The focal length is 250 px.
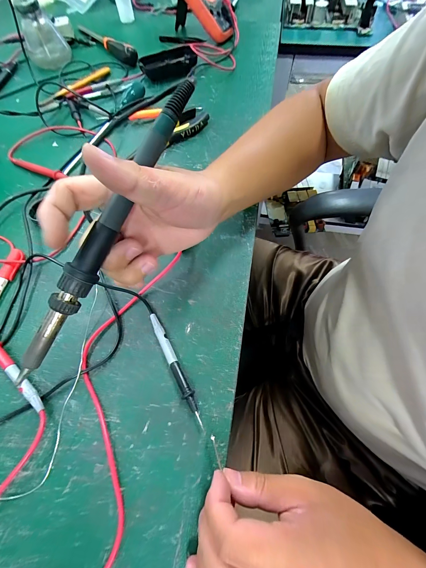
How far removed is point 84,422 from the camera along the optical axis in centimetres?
22.0

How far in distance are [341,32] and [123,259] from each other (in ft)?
2.507

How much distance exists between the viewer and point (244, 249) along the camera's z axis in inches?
11.72

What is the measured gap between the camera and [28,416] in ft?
0.734

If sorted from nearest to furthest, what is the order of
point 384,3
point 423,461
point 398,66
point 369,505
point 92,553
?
point 92,553 < point 398,66 < point 423,461 < point 369,505 < point 384,3

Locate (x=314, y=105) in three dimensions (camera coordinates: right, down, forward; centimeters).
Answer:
(12.0, -21.0, 29.1)

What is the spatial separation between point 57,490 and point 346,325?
1.086 feet

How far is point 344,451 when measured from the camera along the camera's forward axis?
1.162ft

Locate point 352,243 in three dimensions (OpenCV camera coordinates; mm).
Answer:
(643, -185, 1140)

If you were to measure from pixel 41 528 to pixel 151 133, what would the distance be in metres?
0.302

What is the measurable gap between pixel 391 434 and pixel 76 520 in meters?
0.320

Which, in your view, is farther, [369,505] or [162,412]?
[369,505]

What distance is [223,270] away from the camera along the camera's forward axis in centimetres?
28.5

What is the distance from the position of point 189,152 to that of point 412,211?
30.0cm

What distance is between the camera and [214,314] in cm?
26.2

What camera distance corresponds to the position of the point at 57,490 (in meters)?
0.198

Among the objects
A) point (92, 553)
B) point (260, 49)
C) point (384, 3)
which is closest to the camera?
point (92, 553)

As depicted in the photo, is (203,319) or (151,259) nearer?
(151,259)

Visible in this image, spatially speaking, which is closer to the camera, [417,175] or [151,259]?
[151,259]

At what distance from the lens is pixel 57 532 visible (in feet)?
0.614

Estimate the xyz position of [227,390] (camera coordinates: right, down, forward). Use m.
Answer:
(0.013, 0.098, 0.226)

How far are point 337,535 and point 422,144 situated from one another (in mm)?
298

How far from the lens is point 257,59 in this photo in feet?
1.644
